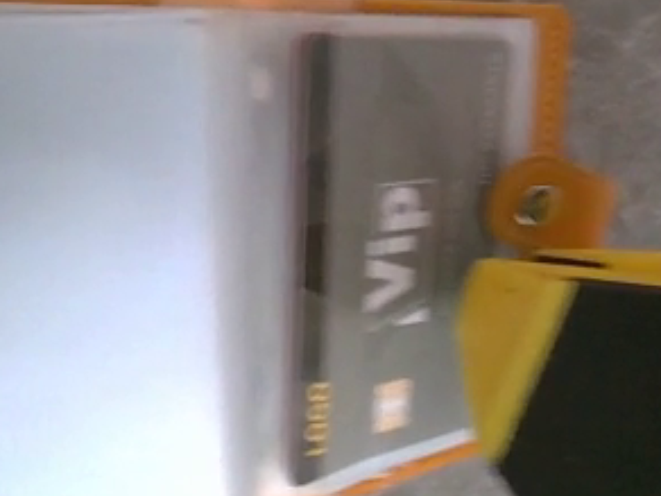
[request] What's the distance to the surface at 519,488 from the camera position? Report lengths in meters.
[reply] 0.150 meters
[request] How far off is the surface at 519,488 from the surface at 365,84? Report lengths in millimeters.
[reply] 75 millimeters
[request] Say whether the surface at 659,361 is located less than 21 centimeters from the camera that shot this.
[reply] yes
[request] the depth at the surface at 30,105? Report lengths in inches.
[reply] 5.1 inches
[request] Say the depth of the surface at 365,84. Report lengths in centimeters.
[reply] 16.3 centimeters
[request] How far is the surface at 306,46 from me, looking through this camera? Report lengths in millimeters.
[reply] 154 millimeters
